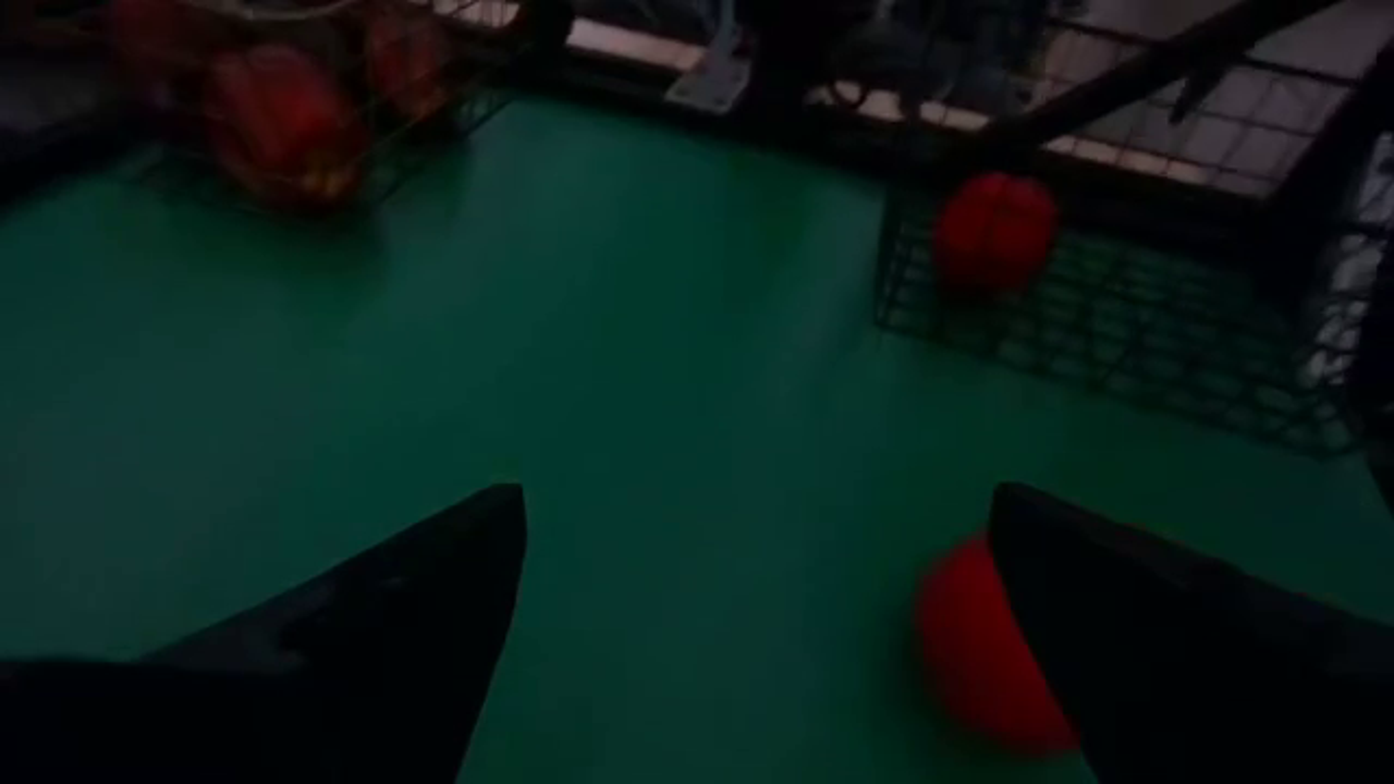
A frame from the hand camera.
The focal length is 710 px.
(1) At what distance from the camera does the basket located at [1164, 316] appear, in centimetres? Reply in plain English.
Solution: The depth of the basket located at [1164, 316] is 44 centimetres.
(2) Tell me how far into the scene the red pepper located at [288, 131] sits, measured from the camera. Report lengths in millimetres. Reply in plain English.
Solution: Measured from the camera, the red pepper located at [288, 131] is 355 millimetres away.
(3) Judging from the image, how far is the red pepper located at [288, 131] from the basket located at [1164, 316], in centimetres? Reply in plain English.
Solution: distance from the red pepper located at [288, 131] to the basket located at [1164, 316] is roughly 51 centimetres
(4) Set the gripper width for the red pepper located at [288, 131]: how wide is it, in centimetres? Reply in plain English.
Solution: To fit around the red pepper located at [288, 131], the fingers should spread 7 centimetres.
